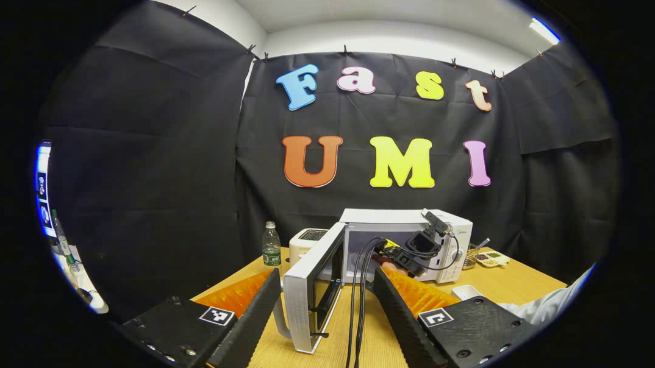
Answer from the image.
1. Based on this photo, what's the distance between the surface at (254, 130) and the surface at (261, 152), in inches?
That's roughly 5.7in.
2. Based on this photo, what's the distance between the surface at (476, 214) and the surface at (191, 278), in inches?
That's roughly 57.1in.
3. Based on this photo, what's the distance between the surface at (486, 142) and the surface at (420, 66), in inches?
That's roughly 25.9in.
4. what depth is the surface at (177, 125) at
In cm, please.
Somewhere near 61.2cm.
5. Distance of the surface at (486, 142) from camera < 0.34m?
nope
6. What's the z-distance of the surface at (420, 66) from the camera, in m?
Depth: 0.898m.
